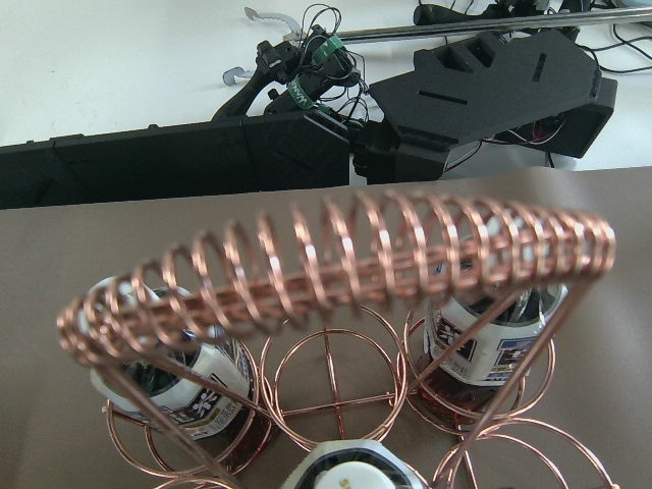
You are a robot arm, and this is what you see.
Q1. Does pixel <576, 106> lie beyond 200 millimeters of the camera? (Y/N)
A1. Y

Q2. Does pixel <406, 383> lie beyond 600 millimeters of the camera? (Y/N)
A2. N

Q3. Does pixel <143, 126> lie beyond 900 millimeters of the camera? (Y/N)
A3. N

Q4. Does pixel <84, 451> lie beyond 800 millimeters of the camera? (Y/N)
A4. N

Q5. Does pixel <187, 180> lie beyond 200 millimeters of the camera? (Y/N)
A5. Y

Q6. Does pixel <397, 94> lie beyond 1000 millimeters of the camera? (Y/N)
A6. N

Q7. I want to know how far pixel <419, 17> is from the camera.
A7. 702 millimeters

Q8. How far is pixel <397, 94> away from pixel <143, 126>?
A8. 372 millimeters

